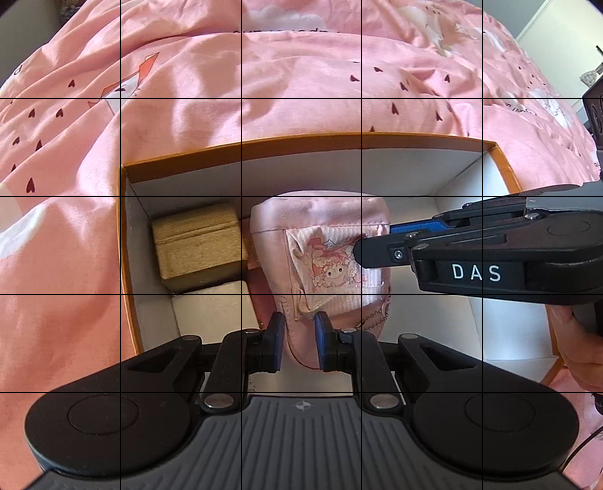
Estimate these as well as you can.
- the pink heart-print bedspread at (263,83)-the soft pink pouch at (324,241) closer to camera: soft pink pouch
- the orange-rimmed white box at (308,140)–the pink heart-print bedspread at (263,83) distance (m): 0.169
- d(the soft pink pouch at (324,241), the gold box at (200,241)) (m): 0.080
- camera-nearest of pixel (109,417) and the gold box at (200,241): pixel (109,417)
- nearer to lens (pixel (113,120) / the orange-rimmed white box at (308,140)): orange-rimmed white box at (308,140)
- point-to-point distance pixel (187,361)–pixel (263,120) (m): 0.228
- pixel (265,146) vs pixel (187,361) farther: pixel (265,146)
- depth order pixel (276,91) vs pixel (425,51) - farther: pixel (425,51)
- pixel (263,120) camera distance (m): 0.242
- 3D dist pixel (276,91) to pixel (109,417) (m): 0.305
